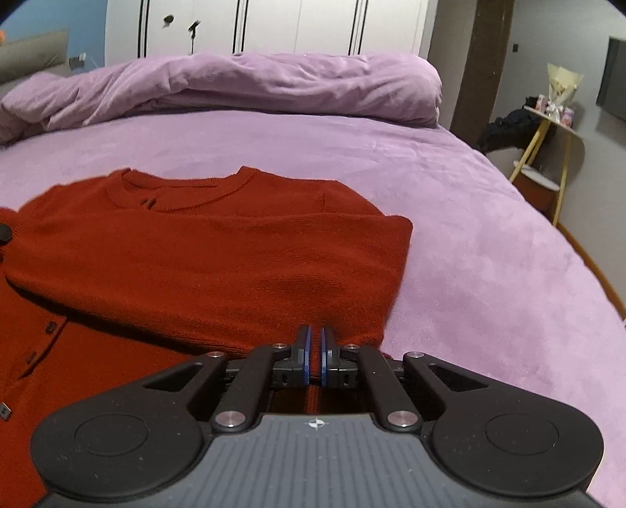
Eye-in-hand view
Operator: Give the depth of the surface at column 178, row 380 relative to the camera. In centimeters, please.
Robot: 7.3 cm
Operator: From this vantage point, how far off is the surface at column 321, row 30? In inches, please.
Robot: 57.2 in
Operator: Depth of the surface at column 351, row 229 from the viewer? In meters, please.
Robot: 0.226 m
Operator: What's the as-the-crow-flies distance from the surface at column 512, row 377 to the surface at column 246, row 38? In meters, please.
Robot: 2.171 m
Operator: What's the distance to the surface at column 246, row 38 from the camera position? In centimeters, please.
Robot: 148.1 cm
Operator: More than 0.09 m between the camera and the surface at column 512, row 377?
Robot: yes
